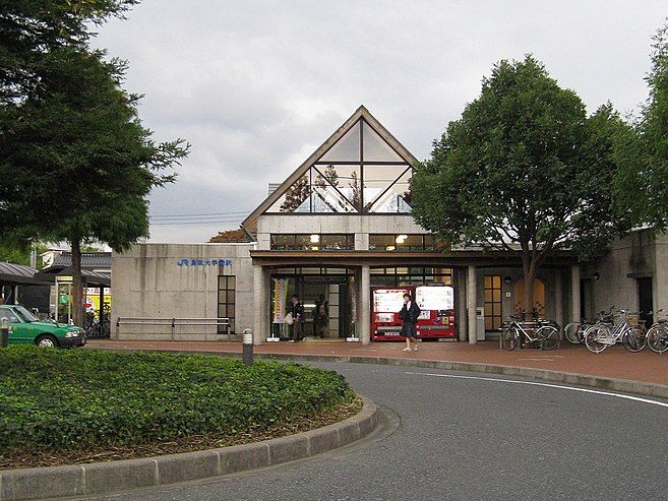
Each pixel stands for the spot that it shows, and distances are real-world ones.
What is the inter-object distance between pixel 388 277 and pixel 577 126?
31.4 feet

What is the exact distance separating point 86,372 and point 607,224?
62.4 ft

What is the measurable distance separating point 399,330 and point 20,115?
21718 mm

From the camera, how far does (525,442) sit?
28.0 feet

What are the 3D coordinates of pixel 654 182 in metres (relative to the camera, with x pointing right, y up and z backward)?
(7.99, 1.70, -20.15)

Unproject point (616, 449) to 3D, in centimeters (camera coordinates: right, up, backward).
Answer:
(281, -198, -808)

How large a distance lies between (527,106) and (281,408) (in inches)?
702

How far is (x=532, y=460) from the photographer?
7535mm

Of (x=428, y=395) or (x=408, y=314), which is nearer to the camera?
(x=428, y=395)

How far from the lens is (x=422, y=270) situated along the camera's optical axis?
31.0m

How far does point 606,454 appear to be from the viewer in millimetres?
7809

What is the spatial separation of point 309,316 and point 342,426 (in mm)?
22907

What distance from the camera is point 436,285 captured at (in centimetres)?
3058

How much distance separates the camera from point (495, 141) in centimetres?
2415

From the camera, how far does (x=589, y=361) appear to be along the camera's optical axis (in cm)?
1938

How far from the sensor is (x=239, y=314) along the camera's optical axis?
32.5 meters

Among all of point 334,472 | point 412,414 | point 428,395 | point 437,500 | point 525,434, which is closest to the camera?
point 437,500

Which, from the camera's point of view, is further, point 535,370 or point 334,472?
point 535,370

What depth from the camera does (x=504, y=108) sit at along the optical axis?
24.4 metres

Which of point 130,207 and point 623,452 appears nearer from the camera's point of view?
point 623,452

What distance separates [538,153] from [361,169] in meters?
7.27

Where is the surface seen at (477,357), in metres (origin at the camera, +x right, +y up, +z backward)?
(3.81, -2.83, -21.62)

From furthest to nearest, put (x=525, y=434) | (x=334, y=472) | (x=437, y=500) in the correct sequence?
(x=525, y=434) > (x=334, y=472) > (x=437, y=500)
